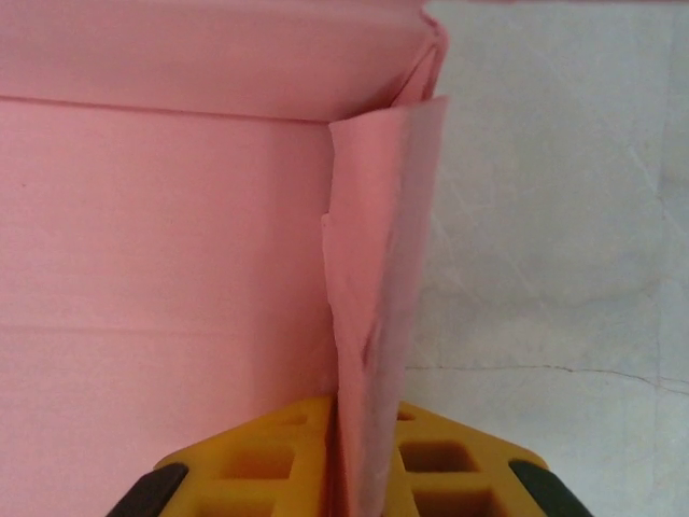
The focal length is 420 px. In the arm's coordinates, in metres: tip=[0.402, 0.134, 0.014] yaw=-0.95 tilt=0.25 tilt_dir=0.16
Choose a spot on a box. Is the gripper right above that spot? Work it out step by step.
Box: at (163, 215)
Going straight down, the gripper lands at: (345, 415)
Error right in the image ≈ -0.034 m
Error up in the image ≈ 0.047 m
Image right, in the arm's axes = (cos(yaw), sin(yaw)) = (cos(-0.95), sin(-0.95)) = (0.582, -0.813)
Image up, in the arm's axes = (-sin(yaw), cos(yaw)) = (0.813, 0.582)
Move = error right × image right + error up × image up = -0.034 × (0.582, -0.813) + 0.047 × (0.813, 0.582) = (0.018, 0.055) m
Target = tip + move = (0.402, 0.134) + (0.018, 0.055) = (0.420, 0.189) m
Length of the move = √(0.018² + 0.055²) = 0.058 m
Lined up (within 0.02 m)? 0.058 ≥ 0.02, so no
